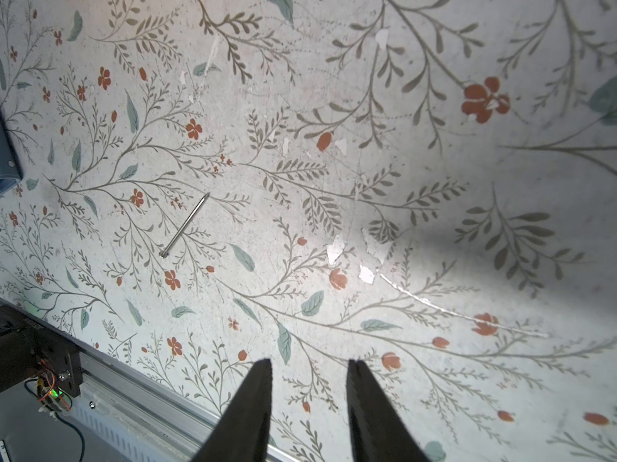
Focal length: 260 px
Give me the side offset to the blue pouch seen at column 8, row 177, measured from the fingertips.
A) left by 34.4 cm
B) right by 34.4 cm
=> A
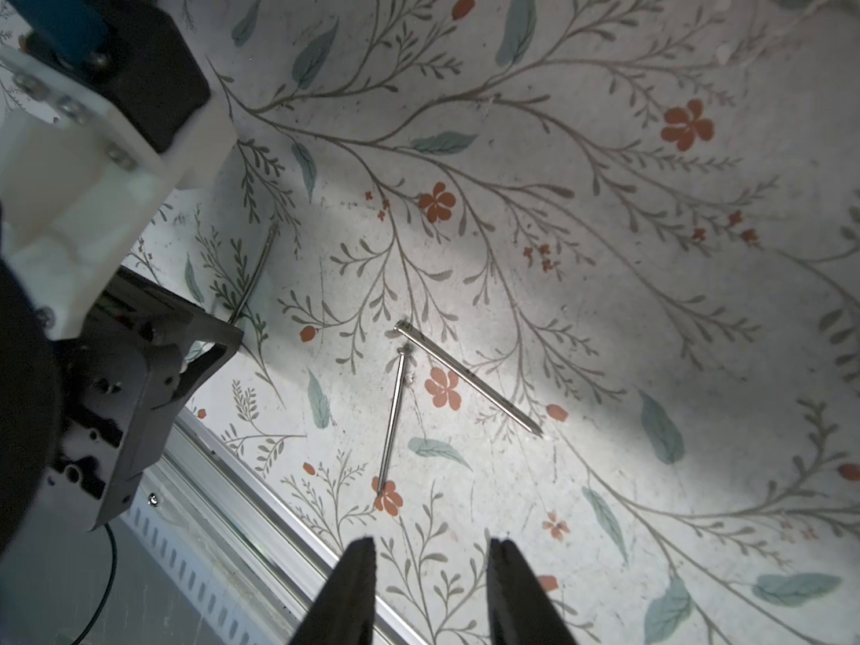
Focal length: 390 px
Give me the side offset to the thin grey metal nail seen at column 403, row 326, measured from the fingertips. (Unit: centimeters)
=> Left by 1.6 cm
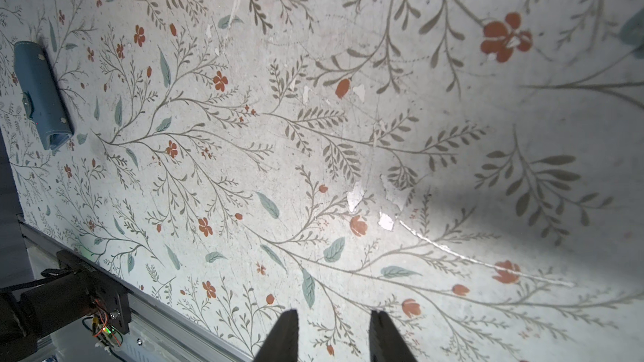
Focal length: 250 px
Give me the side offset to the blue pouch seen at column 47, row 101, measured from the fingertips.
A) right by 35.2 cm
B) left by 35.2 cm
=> B
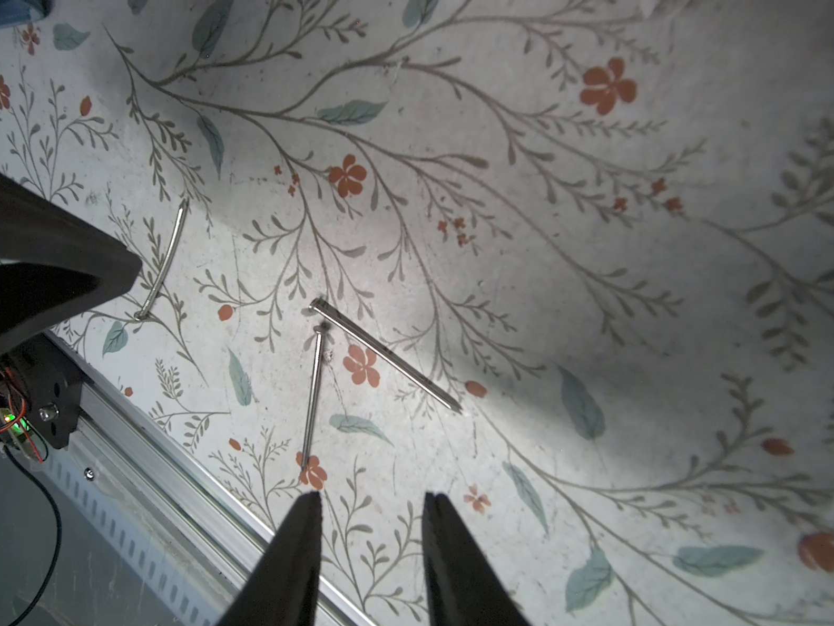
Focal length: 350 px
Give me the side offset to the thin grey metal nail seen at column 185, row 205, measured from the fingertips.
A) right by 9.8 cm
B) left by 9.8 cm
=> B
